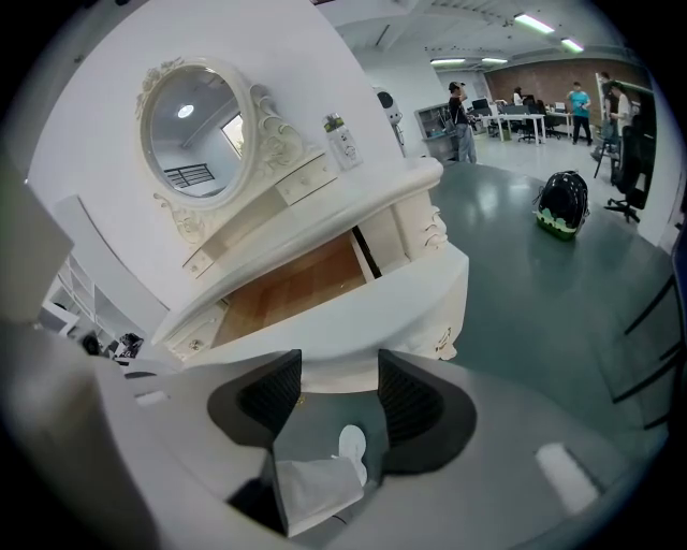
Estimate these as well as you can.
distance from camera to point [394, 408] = 6.8 cm
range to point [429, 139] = 238.2 cm
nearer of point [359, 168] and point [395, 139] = point [359, 168]
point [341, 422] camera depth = 58.2 cm
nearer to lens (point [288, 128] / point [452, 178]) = point [288, 128]
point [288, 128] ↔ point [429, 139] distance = 346.9 cm
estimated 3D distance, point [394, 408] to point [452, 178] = 255.0 cm
